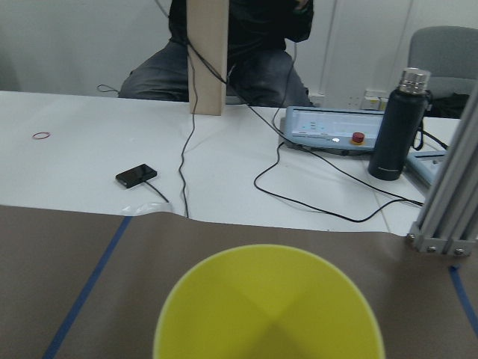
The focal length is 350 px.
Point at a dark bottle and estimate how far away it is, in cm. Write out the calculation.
Position in the image: (407, 104)
Edge pixels: (378, 177), (421, 69)
Span in the image = √((421 − 378)² + (177 − 69)²) = 116 px
True span ≈ 22.9 cm
Depth = focal length × true span / span in the image = 350 × 22.9 / 116 = 69.1 cm
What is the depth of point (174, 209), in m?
0.661
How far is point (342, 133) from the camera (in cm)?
87.0
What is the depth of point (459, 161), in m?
0.353
